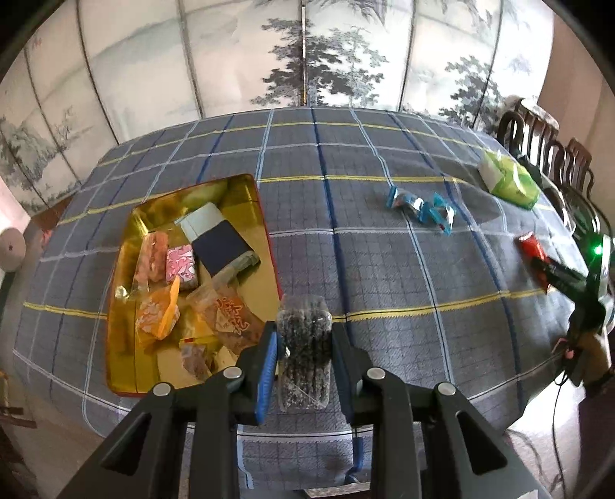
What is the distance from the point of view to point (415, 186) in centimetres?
34.4

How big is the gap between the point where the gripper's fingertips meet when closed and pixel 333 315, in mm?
108

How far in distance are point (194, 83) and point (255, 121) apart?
0.687 m

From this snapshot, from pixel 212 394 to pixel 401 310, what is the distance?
0.213m

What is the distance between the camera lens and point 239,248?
258 mm

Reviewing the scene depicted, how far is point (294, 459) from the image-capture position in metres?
0.153

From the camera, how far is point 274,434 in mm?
167

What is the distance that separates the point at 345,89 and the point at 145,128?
101.7 cm

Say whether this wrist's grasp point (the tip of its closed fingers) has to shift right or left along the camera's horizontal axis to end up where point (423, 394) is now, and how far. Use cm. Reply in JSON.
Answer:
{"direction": "right", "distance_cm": 4.3}

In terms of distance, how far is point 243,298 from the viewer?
0.808ft

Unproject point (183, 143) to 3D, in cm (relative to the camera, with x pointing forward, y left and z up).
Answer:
(45.5, 28.3, 28.7)

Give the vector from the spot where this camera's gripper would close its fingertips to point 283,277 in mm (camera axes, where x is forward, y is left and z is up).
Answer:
(126, 21, 21)

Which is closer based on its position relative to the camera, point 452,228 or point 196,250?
point 196,250

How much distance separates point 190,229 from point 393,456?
0.302 metres

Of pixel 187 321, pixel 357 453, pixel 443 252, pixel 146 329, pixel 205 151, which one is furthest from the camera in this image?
pixel 205 151

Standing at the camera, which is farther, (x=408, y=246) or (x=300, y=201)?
(x=300, y=201)

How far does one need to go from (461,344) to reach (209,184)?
36.3 cm

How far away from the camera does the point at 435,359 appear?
20.1cm

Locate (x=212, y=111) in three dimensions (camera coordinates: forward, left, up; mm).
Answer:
(910, 442, 744)

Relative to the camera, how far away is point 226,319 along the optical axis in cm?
20.4

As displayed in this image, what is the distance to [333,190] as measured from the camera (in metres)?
0.335

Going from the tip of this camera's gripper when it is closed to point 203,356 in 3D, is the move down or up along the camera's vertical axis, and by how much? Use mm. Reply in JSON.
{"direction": "down", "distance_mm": 49}

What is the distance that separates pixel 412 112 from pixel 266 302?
1.281 meters

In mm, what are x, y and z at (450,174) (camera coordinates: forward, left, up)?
(376, -289, 179)

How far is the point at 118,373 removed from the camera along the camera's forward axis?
16.1 cm

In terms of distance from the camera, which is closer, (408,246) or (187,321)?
(187,321)

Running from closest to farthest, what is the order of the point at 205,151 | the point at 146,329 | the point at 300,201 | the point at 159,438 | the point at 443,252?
the point at 159,438 < the point at 146,329 < the point at 443,252 < the point at 300,201 < the point at 205,151
